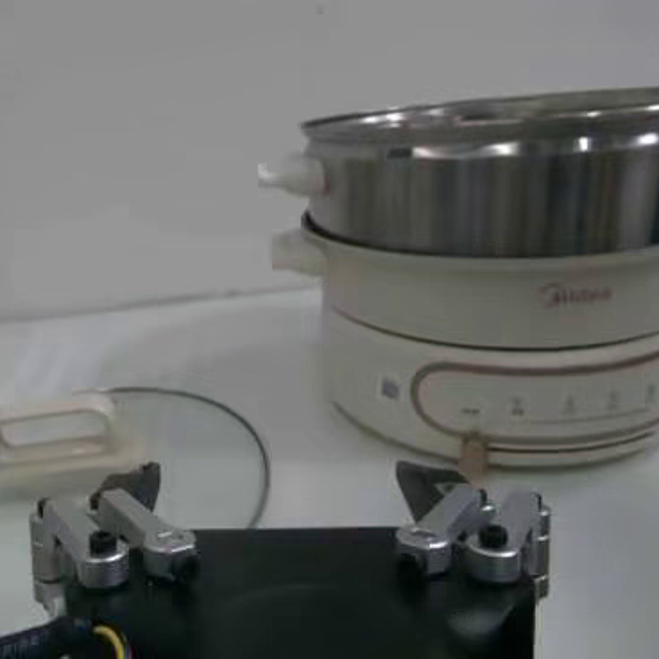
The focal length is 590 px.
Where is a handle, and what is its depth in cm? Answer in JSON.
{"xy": [292, 174], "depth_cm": 40.8}
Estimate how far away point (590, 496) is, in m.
0.357
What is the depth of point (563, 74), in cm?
70.7
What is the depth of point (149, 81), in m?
0.674
